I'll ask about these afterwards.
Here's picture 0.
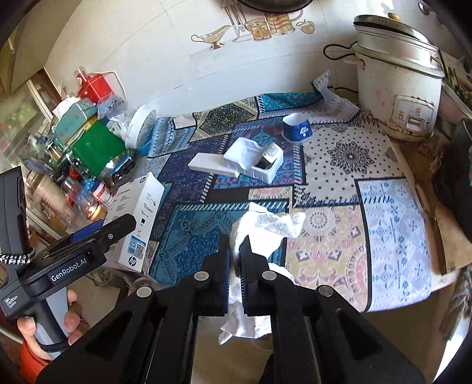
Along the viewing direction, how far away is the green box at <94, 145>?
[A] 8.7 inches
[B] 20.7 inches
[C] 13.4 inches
[B] 20.7 inches

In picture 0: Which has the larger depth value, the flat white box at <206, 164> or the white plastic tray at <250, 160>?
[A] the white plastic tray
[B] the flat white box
[B] the flat white box

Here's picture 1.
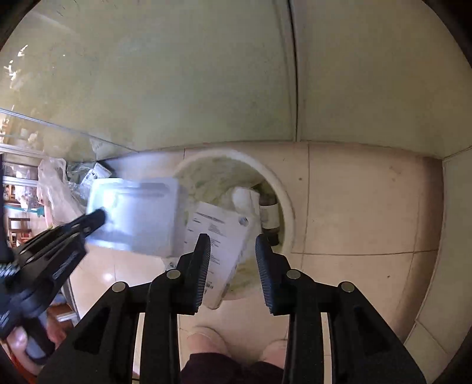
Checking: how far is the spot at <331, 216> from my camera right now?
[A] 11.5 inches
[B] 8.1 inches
[A] 11.5 inches

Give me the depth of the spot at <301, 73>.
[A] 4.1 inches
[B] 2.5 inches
[A] 4.1 inches

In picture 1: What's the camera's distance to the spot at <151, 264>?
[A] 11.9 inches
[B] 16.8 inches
[B] 16.8 inches

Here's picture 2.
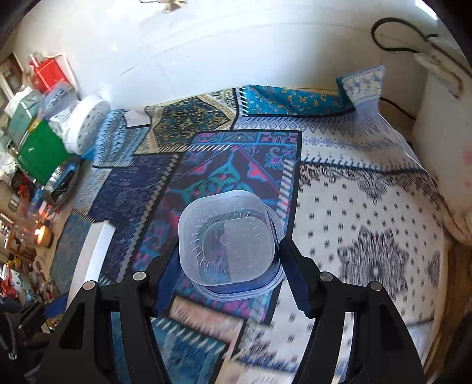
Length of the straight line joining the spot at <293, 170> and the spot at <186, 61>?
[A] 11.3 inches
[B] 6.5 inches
[A] 11.3 inches

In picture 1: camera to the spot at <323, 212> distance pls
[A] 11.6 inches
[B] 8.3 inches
[A] 11.6 inches

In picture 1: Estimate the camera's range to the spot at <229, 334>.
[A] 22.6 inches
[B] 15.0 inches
[B] 15.0 inches

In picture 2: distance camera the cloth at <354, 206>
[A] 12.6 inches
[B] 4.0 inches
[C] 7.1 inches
[C] 7.1 inches

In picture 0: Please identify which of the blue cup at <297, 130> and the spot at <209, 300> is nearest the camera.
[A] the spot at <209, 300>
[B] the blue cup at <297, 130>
[A] the spot at <209, 300>

